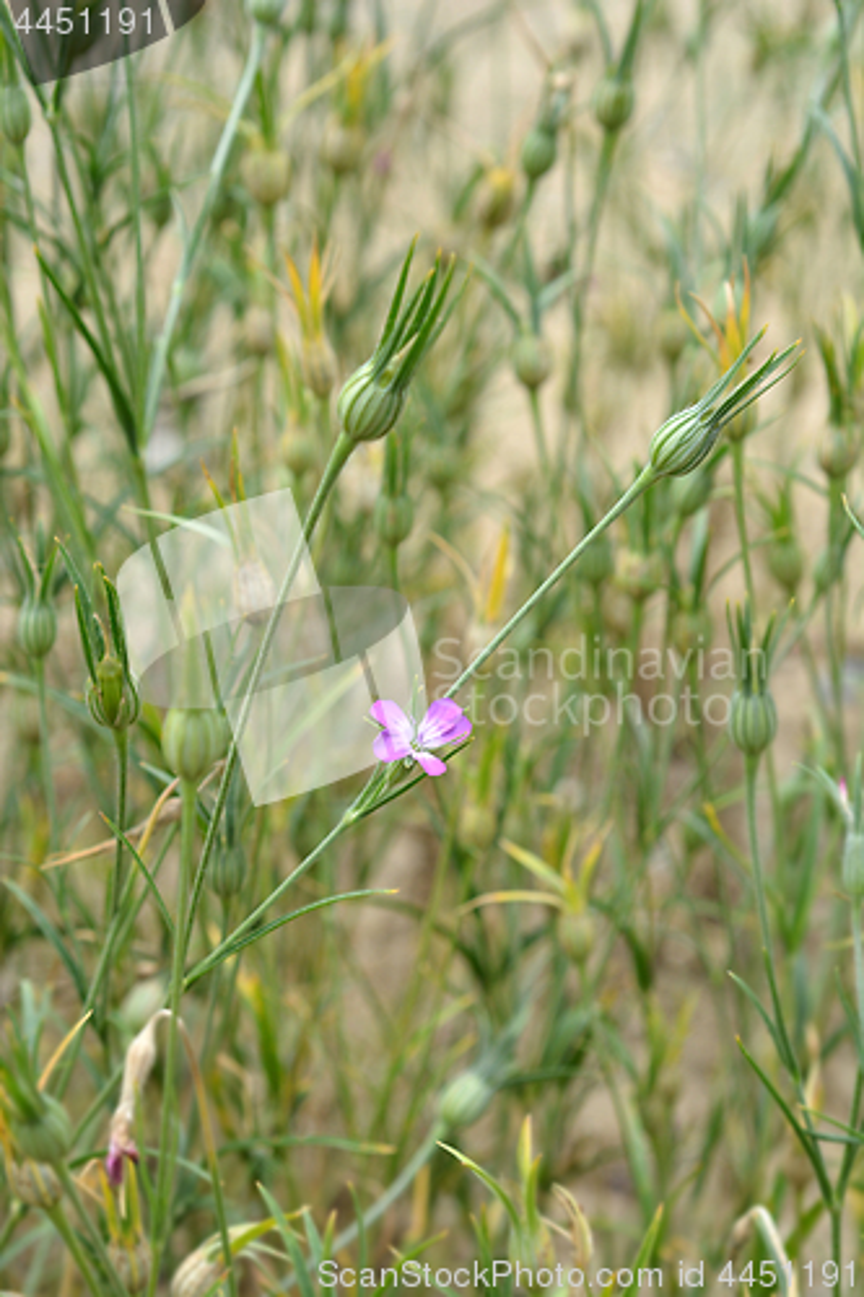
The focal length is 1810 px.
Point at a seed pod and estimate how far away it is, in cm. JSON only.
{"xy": [369, 405], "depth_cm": 37.1}
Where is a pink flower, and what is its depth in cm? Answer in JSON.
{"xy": [419, 732], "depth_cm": 37.4}
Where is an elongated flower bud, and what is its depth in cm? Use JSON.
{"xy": [712, 413], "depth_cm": 37.2}
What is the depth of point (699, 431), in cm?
37.3
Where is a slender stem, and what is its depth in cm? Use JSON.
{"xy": [263, 652], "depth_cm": 36.1}
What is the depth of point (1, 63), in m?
0.48
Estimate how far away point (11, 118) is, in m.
0.47
